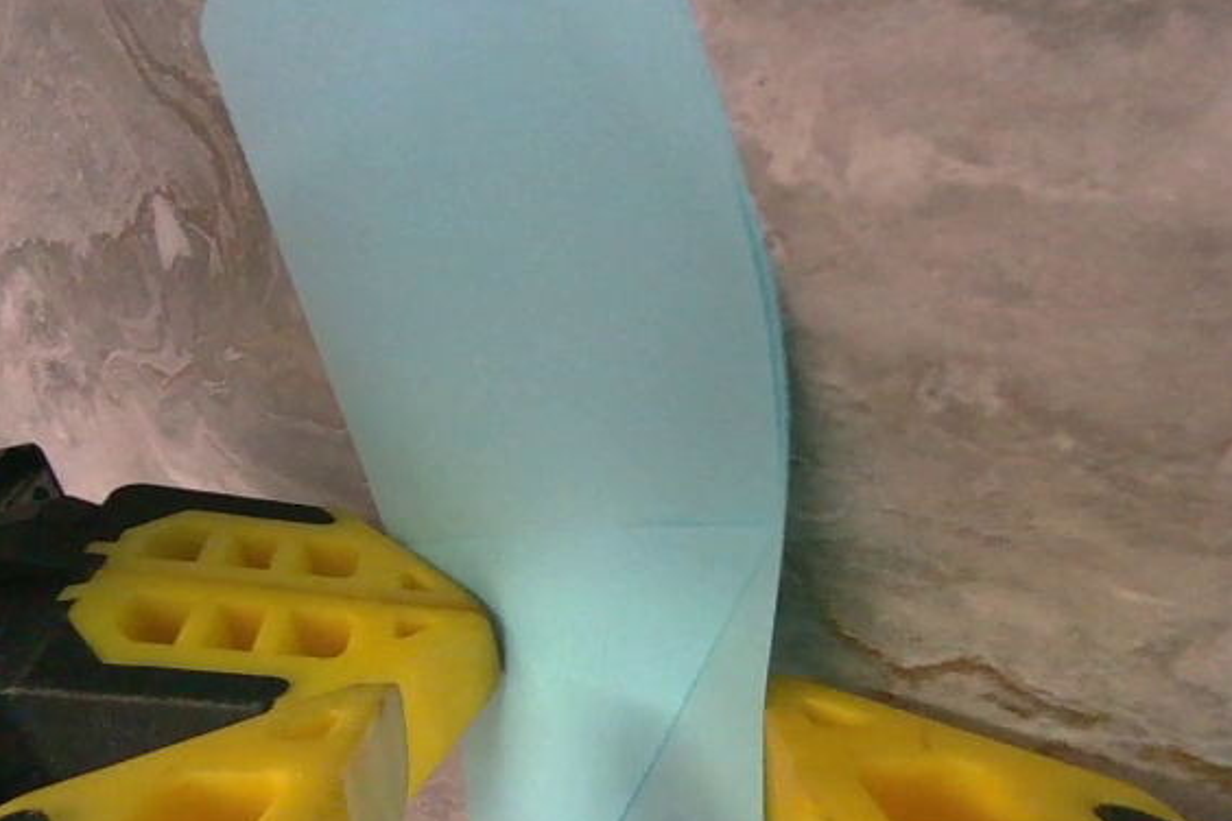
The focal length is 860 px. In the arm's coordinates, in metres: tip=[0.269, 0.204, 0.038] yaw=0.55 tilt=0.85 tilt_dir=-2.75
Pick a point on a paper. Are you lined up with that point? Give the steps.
Paper: pixel (462, 66)
Where the gripper would land, going straight down: (704, 635)
Error right in the image ~ -0.042 m
Error up in the image ~ 0.069 m
Image right, in the arm's axes = (cos(yaw), sin(yaw)) = (cos(0.55), sin(0.55)) = (0.853, 0.523)
Image up, in the arm's axes = (-sin(yaw), cos(yaw)) = (-0.523, 0.853)
Move = error right * image right + error up * image up = -0.042 * (0.853, 0.523) + 0.069 * (-0.523, 0.853) = (-0.072, 0.037) m
Goal = tip + move = (0.269, 0.204) + (-0.072, 0.037) = (0.197, 0.241) m
Distance to move = sqrt((-0.072)**2 + 0.037**2) = 0.081 m
Lined up (within 0.02 m)? 0.081 >= 0.02, so no
